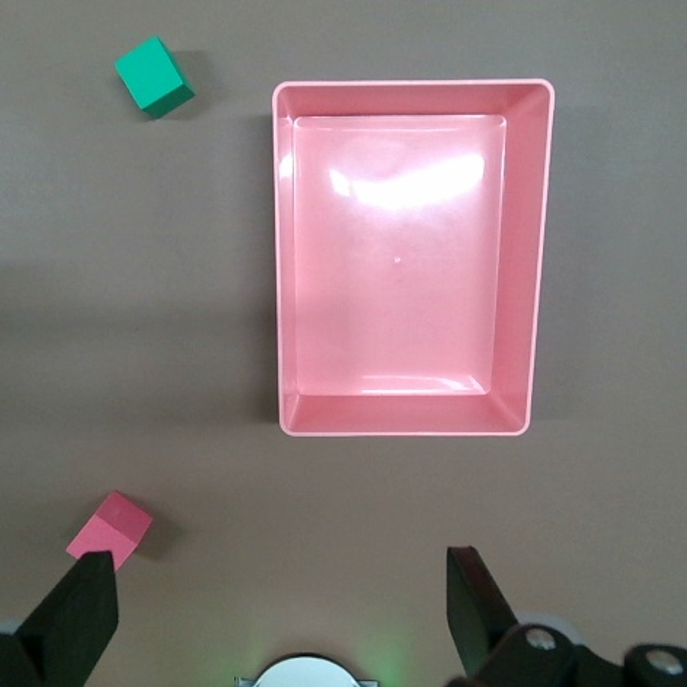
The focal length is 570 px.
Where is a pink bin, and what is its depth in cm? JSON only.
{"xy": [281, 261], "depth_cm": 53.2}
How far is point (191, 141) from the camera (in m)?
0.58
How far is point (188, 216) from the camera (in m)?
0.60
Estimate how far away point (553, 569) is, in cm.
68.9
